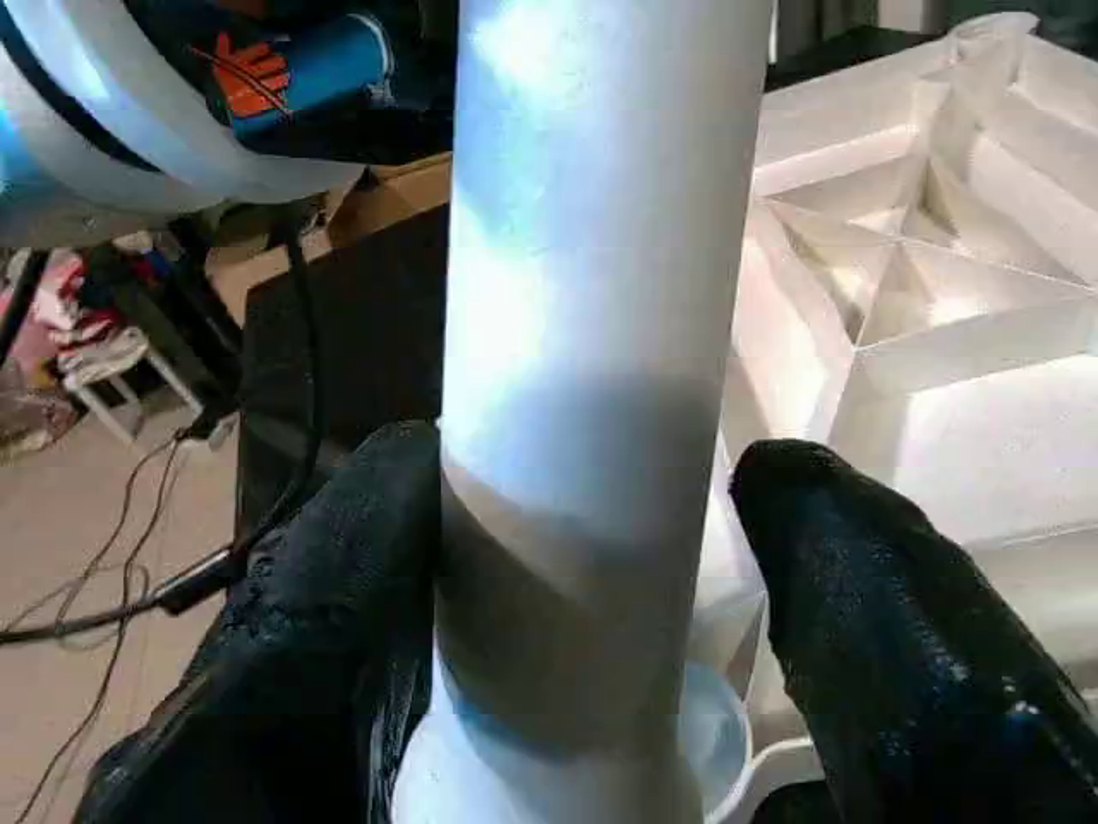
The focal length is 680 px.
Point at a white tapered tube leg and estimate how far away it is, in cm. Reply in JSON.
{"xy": [608, 112], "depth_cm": 7.4}
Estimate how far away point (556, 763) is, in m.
0.10
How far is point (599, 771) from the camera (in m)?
0.10
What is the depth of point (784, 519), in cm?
8.5
